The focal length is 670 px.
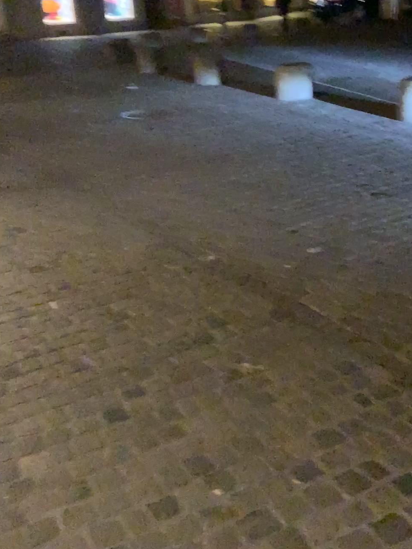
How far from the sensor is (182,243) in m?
4.01

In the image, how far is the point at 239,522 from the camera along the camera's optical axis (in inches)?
75.3

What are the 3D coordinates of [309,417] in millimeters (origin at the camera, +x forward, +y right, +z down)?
(2348, 359, 499)

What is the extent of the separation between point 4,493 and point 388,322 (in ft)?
5.56

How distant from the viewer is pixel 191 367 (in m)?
2.71

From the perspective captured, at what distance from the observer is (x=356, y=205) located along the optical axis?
4388 millimetres

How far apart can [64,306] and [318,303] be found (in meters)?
1.22

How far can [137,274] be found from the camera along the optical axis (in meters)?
3.61

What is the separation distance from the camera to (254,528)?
74.2 inches

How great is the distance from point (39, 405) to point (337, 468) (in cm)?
111

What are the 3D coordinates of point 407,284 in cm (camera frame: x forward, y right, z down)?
(324, 98, 5)

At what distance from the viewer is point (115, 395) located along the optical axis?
2545 mm

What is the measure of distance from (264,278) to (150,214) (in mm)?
1328

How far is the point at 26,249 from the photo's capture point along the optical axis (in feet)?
13.3

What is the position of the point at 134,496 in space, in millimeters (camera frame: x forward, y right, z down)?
(2037, -211, 660)

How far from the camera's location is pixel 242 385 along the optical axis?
256 cm
